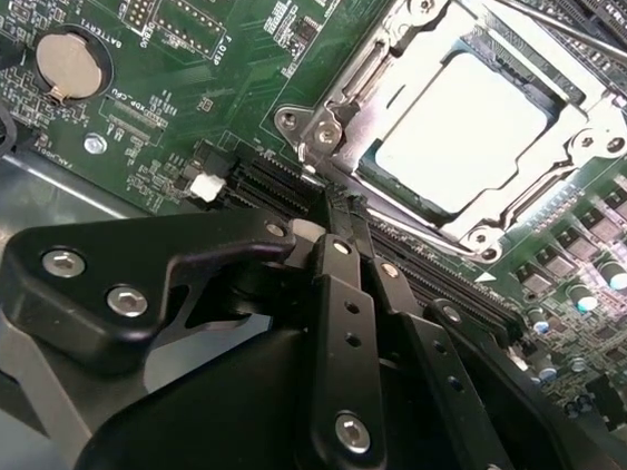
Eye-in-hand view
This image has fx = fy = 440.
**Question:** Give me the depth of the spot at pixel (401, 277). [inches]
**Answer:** Its depth is about 5.0 inches.

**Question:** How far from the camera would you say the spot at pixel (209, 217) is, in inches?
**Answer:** Its depth is about 4.0 inches.

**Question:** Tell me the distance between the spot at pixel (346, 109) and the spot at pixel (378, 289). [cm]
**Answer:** Around 6.0 centimetres, point to point.

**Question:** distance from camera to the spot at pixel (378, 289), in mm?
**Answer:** That's 115 millimetres.

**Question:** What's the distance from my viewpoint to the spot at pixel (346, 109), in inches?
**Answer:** 5.5 inches, roughly.

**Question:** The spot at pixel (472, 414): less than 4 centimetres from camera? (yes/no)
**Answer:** No.

